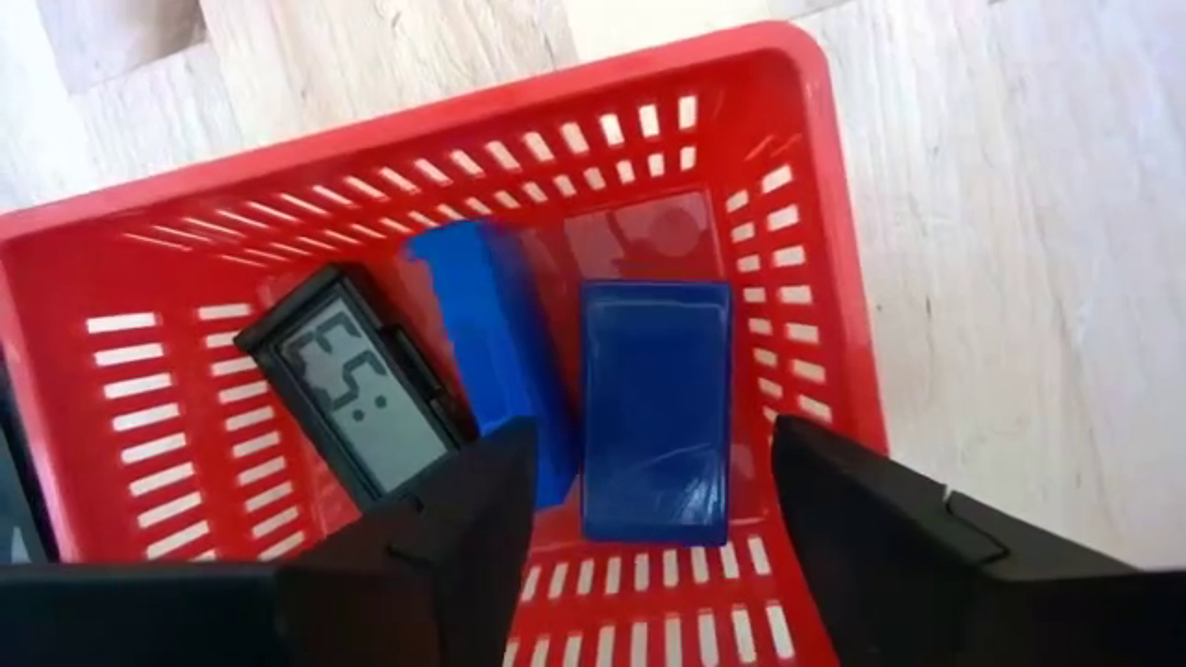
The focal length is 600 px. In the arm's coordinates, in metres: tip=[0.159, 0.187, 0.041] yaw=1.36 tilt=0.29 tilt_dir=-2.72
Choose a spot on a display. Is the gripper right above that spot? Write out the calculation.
Display: pixel (353, 388)
Where the gripper would land: (661, 410)
Gap right in the image ~ -0.083 m
Gap up in the image ~ -0.001 m
Image right, in the arm's axes = (cos(yaw), sin(yaw)) = (cos(1.36), sin(1.36)) = (0.209, 0.978)
Image up, in the arm's axes = (-sin(yaw), cos(yaw)) = (-0.978, 0.209)
Move = gap right * image right + gap up * image up = -0.083 * (0.209, 0.978) + (-0.001) * (-0.978, 0.209) = (-0.016, -0.081) m
Goal = tip + move = (0.159, 0.187) + (-0.016, -0.081) = (0.143, 0.106) m
Length of the move = sqrt((-0.016)**2 + (-0.081)**2) = 0.083 m
Lined up (within 0.02 m)? 0.083 >= 0.02, so no
